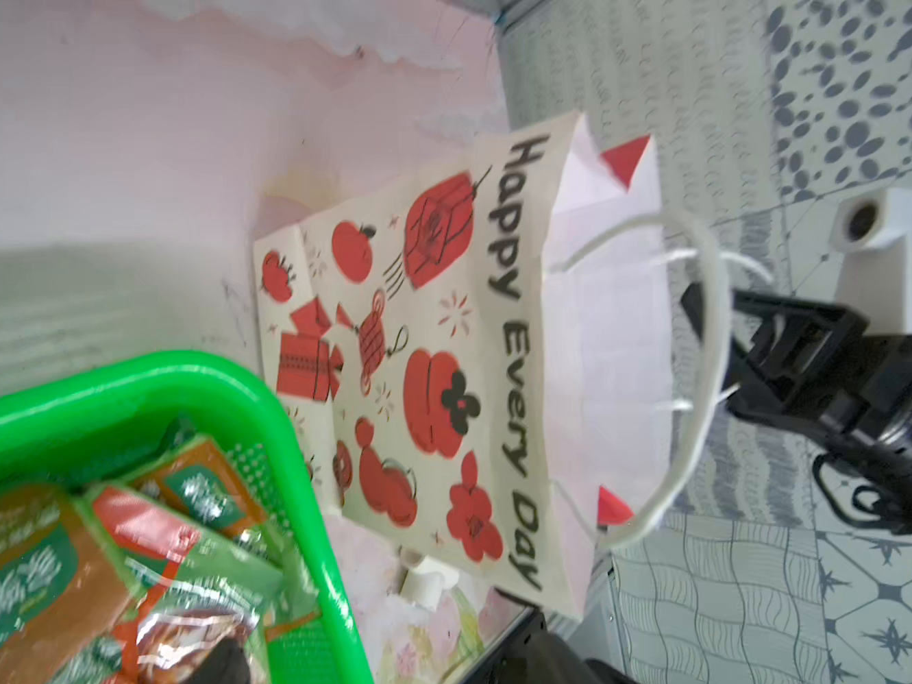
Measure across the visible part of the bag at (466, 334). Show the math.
Physical span ~ 18.6 cm
Opposite edges: (450, 160), (489, 580)
Span in the image = sqrt((489 - 450)**2 + (580 - 160)**2) = 422 px
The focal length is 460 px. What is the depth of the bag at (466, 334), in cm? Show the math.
Distance = focal length * physical span / span in the image = 460 * 18.6 / 422 = 20.3 cm
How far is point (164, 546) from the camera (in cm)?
26.0
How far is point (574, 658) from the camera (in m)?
0.084
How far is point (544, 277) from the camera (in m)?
0.178
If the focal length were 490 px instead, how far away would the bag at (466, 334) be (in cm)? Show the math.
Distance = focal length * physical span / span in the image = 490 * 18.6 / 422 = 21.6 cm
